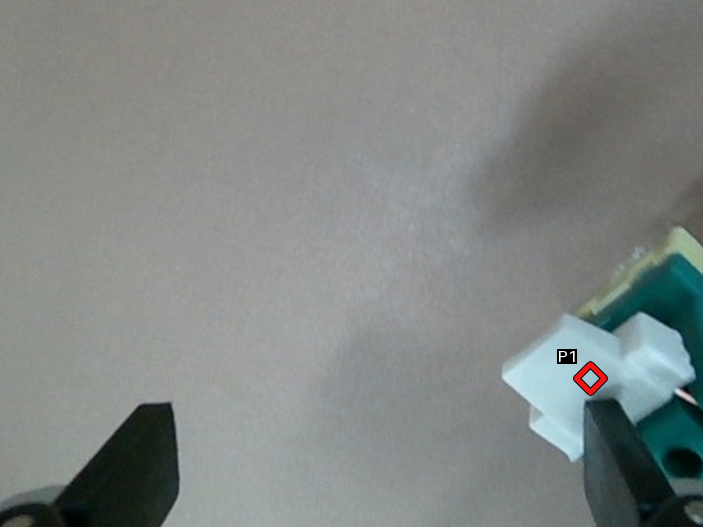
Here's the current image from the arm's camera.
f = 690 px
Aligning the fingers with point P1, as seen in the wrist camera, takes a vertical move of 0.014 m up.
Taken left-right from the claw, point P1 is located 0.047 m right.
